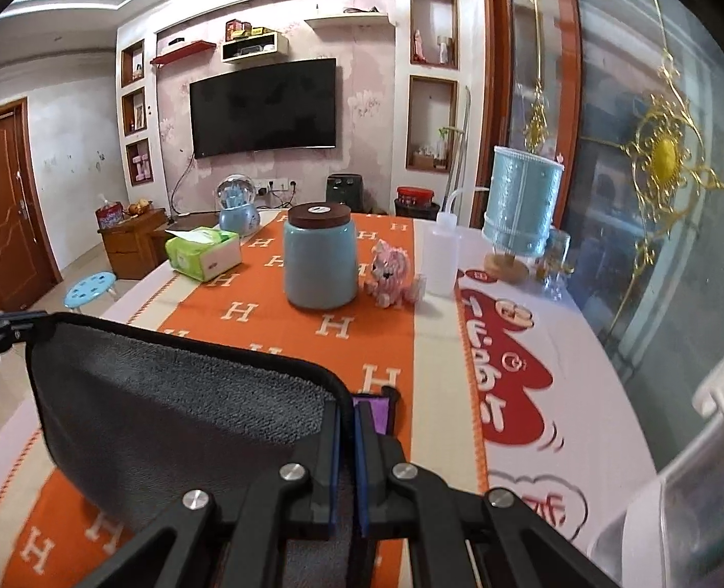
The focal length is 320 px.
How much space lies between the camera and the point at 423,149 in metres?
1.83

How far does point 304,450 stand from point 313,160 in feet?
7.10

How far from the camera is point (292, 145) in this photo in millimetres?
1904

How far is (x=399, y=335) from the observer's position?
415 millimetres

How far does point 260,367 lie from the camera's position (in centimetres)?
13.4

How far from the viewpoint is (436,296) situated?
0.51 m

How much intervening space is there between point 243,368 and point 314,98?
2.07 metres

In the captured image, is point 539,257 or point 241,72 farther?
point 241,72

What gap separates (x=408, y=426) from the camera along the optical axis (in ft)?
0.95

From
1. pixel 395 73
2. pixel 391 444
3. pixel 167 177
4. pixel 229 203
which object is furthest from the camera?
pixel 167 177

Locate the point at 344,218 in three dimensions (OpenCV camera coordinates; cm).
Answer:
(-2.2, -10.1, 41.0)

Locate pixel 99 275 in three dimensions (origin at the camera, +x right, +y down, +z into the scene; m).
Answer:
(-1.316, -0.138, 1.169)

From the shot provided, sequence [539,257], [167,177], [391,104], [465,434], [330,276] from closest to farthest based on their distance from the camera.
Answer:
[465,434] < [330,276] < [539,257] < [391,104] < [167,177]

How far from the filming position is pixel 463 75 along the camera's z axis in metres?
1.49

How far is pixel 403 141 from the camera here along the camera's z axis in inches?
69.88

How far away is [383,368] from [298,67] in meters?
2.06

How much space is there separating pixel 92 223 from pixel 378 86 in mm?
3186

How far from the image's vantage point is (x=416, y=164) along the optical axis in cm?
186.9

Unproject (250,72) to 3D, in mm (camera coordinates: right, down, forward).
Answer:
(-719, -1537, 1642)

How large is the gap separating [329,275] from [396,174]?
65.29 inches

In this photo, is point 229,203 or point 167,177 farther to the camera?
point 167,177

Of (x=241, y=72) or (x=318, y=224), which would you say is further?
(x=241, y=72)

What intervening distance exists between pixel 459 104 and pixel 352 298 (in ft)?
5.74
